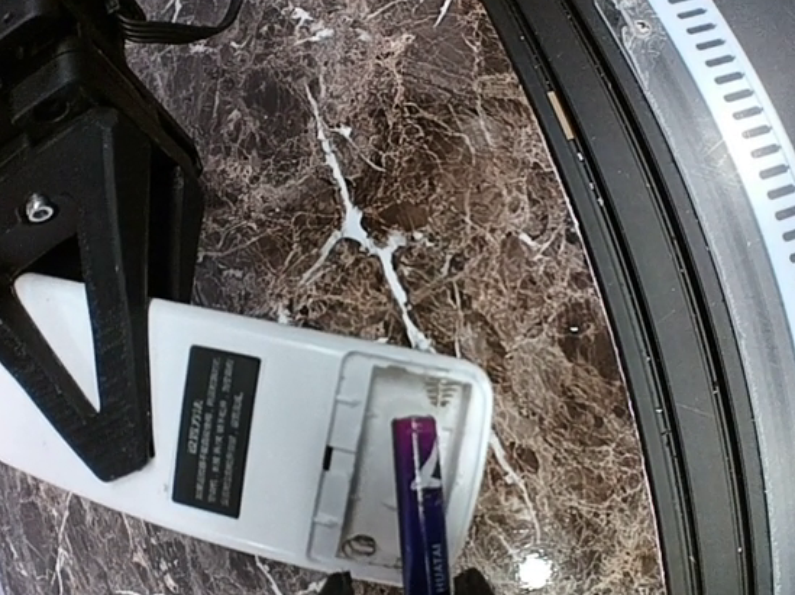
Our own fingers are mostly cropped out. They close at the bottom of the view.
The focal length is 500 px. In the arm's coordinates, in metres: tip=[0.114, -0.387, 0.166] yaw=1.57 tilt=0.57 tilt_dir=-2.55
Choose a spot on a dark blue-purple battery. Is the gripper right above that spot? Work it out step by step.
Dark blue-purple battery: pixel (423, 500)
Spot straight below the gripper: (408, 586)
Offset right in the picture: about 0.002 m
Offset up in the picture: about 0.019 m
Picture right, in the arm's axes = (cos(yaw), sin(yaw)) = (cos(1.57), sin(1.57)) = (0.001, 1.000)
Picture up, in the arm's axes = (-sin(yaw), cos(yaw)) = (-1.000, 0.001)
Move = offset right * picture right + offset up * picture up = 0.002 * (0.001, 1.000) + 0.019 * (-1.000, 0.001) = (-0.019, 0.002) m
Goal = tip + move = (0.114, -0.387) + (-0.019, 0.002) = (0.095, -0.385) m
Length of the move = sqrt((-0.019)^2 + 0.002^2) = 0.019 m
Lined up (within 0.02 m)? 0.019 < 0.02, so yes
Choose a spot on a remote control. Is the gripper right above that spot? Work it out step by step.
Remote control: pixel (232, 429)
Spot straight below the gripper: (408, 586)
Offset right in the picture: about -0.037 m
Offset up in the picture: about 0.034 m
Picture right, in the arm's axes = (cos(yaw), sin(yaw)) = (cos(1.57), sin(1.57)) = (0.001, 1.000)
Picture up, in the arm's axes = (-sin(yaw), cos(yaw)) = (-1.000, 0.001)
Move = offset right * picture right + offset up * picture up = -0.037 * (0.001, 1.000) + 0.034 * (-1.000, 0.001) = (-0.034, -0.037) m
Goal = tip + move = (0.114, -0.387) + (-0.034, -0.037) = (0.080, -0.424) m
Length of the move = sqrt((-0.034)^2 + (-0.037)^2) = 0.050 m
Lined up (within 0.02 m)? 0.050 >= 0.02, so no
